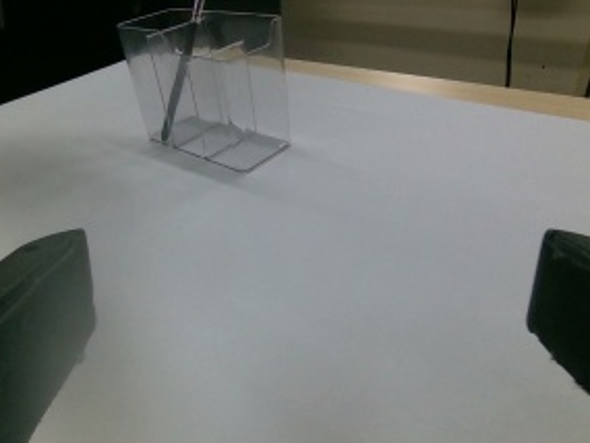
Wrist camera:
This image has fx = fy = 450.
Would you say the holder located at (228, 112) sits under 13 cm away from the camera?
No.
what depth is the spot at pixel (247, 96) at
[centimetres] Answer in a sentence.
The spot at pixel (247, 96) appears at a camera distance of 31.3 cm.
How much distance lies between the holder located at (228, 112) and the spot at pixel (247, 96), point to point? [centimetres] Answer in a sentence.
In the real scene, the holder located at (228, 112) and the spot at pixel (247, 96) are separated by 1.8 cm, point to point.
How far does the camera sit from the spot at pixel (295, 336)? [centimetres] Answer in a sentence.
The distance between the lens and the spot at pixel (295, 336) is 21.0 cm.
